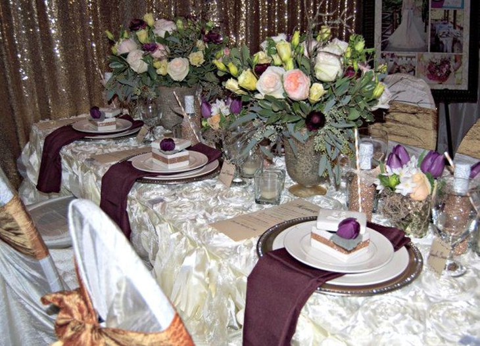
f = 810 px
Tell me the width of the tall flower arrangement at (306,90) in the real world. Use meters. -> 0.43 meters
The beaded charger plate at (356,280) — depth in meters? -> 1.58 meters
The beaded charger plate at (356,280) — real length in meters? -> 0.32 meters
Which is the more faraway one, the white plate at (366,276) or the folded napkin at (125,182)? -> The folded napkin
how long is the thing, the white plate at (366,276)
Use meters. -> 0.26 meters
